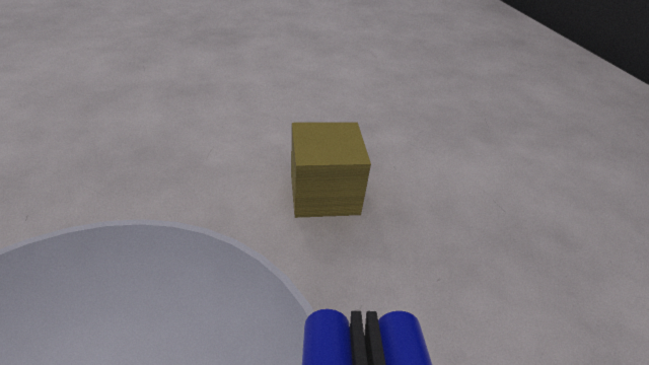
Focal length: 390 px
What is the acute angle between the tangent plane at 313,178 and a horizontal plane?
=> roughly 90 deg
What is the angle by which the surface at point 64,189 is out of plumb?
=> roughly 90 deg
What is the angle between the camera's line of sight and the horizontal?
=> roughly 42 deg
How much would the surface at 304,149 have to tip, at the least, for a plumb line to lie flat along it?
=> roughly 90 deg
